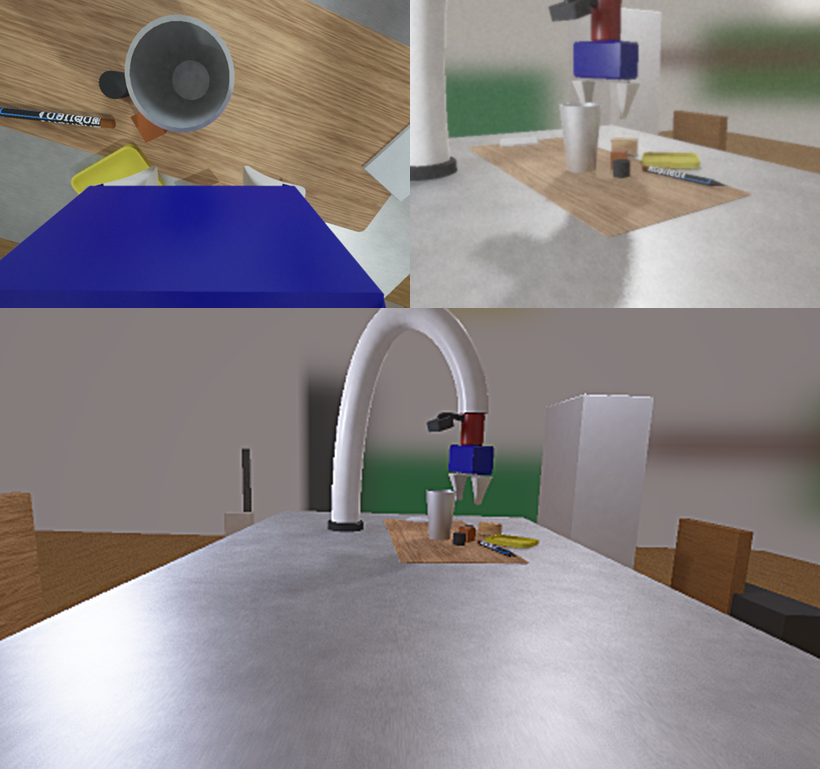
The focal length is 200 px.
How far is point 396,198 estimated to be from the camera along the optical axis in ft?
0.925

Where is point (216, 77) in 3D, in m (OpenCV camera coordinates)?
(0.011, -0.066, 0.173)

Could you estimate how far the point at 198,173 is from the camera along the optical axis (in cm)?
26.7

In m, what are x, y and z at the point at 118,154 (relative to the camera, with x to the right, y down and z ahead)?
(-0.110, 0.000, 0.254)

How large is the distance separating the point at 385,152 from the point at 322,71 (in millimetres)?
137

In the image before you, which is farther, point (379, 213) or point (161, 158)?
point (379, 213)

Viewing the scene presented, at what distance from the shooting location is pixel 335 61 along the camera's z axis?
0.221m

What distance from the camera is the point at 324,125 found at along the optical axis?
0.245 metres

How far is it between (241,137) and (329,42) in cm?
13.9

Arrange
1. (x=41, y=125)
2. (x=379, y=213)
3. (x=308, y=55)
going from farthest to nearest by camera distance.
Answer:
1. (x=379, y=213)
2. (x=41, y=125)
3. (x=308, y=55)

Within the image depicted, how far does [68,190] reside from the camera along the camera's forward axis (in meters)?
0.277

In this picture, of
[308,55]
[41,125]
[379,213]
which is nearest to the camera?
[308,55]

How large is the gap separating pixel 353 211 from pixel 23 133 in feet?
1.499

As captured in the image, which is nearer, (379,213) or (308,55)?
(308,55)

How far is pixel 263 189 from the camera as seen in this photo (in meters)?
0.094

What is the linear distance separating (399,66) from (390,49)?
0.94 inches

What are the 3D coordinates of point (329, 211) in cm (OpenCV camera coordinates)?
(18.3, 8.4, 28.8)

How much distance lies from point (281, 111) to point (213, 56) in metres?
0.124

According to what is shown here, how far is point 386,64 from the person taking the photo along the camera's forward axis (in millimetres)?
222

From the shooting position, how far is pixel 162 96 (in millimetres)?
178

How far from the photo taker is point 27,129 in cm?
24.7

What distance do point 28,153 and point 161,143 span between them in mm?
171
